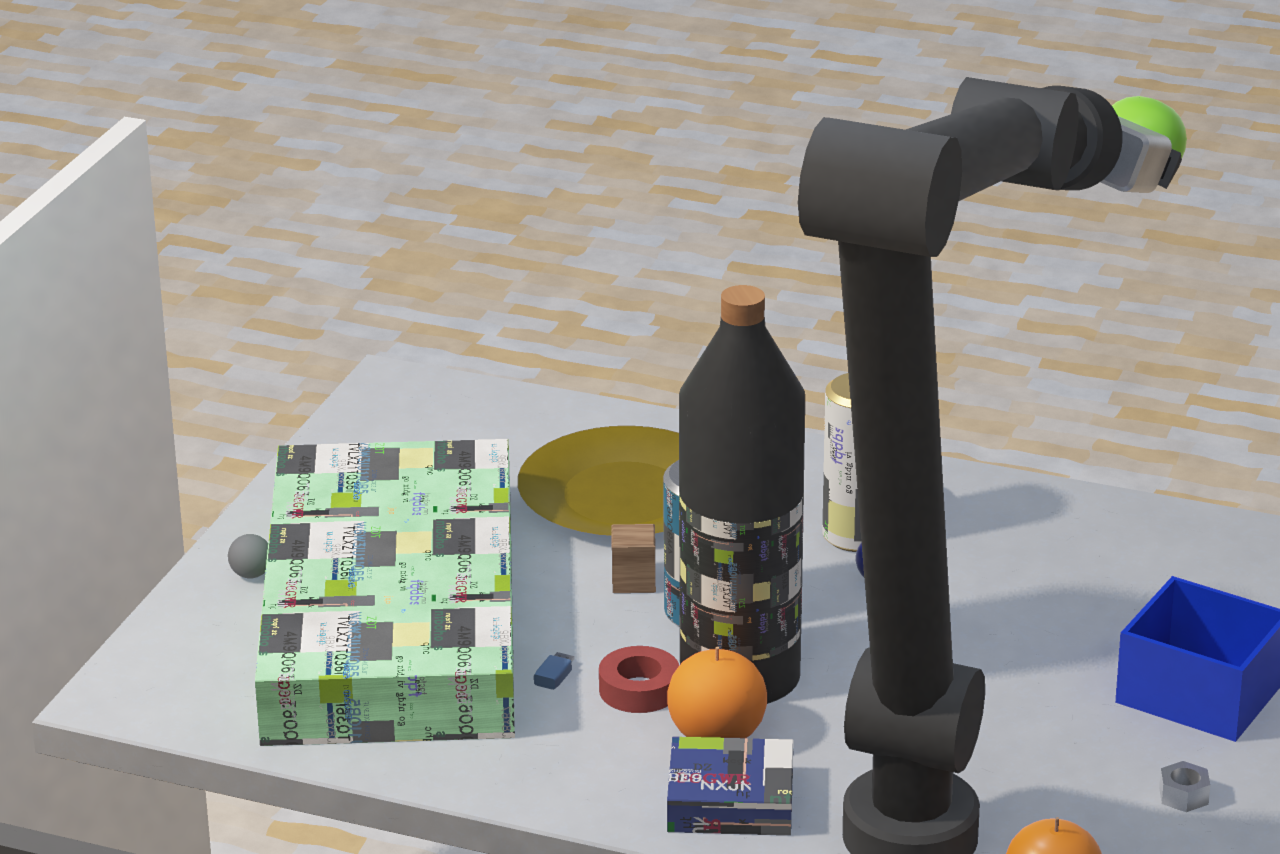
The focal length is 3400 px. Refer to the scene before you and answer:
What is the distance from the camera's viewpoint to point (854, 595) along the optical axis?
8.415 ft

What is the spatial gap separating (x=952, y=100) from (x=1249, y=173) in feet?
1.593

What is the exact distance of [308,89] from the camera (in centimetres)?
520.5

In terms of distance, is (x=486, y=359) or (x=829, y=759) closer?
(x=829, y=759)

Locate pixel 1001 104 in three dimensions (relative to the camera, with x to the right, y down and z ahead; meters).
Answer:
(0.244, -0.217, 2.291)

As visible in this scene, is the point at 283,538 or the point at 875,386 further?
the point at 283,538

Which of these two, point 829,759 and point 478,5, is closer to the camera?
point 829,759

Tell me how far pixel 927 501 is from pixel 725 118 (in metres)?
3.060

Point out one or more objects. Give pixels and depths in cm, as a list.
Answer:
- bottle [742, 497]: 235.0 cm

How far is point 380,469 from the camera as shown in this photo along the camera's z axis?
262.1 centimetres

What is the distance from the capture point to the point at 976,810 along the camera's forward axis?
227.5 centimetres

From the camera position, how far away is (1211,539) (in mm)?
2629

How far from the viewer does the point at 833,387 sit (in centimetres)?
256.9

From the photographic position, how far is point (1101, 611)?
8.343 ft

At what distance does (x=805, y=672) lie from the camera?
2476 millimetres

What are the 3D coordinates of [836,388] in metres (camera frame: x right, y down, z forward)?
(0.148, -0.029, 2.568)

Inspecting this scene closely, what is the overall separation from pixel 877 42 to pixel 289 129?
948 mm

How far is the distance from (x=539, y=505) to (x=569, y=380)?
175.9 centimetres
